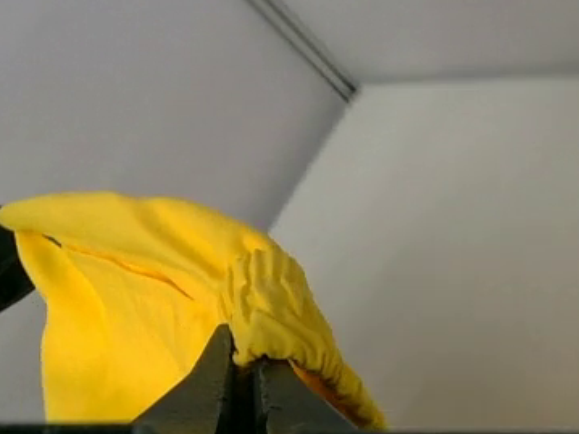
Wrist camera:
What's the camera depth reading for pixel (402, 146)? Roughly is fine. Reply in plain English.
Pixel (402, 146) sits 81cm from the camera.
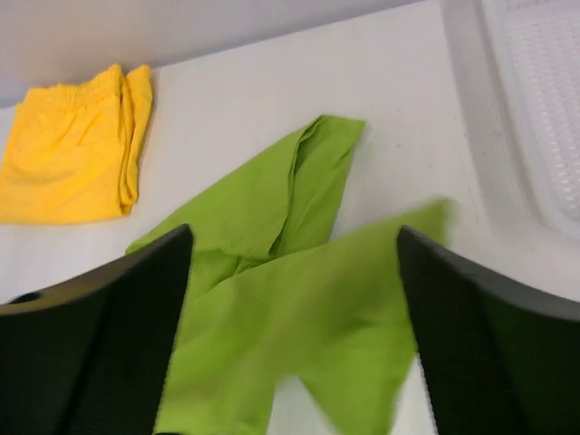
What's the camera depth reading for pixel (98, 116)? Roughly is fine. Reply in plain English.
Pixel (98, 116) sits 56cm from the camera.
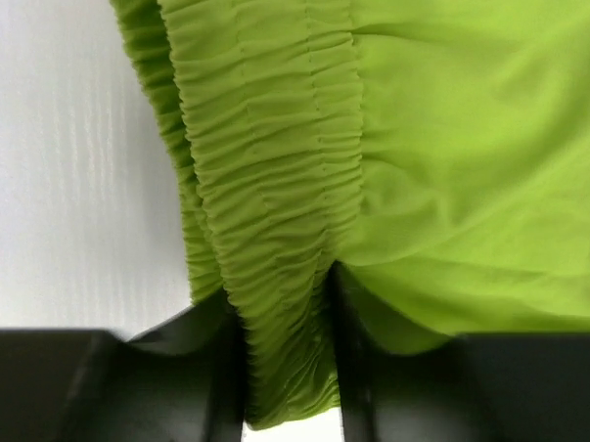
What's the camera depth reading for pixel (158, 299)? Roughly is fine. Reply in plain English.
Pixel (158, 299) sits 15cm from the camera.
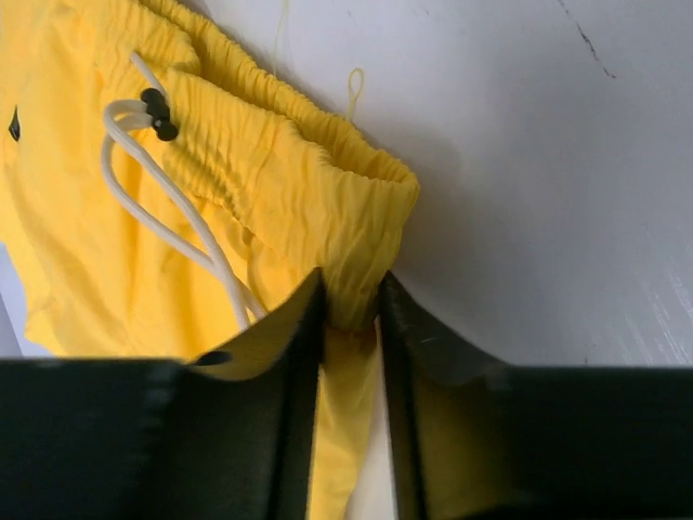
What's the camera depth reading for pixel (381, 37)? Roughly is fine. Reply in plain English.
Pixel (381, 37) sits 16cm from the camera.
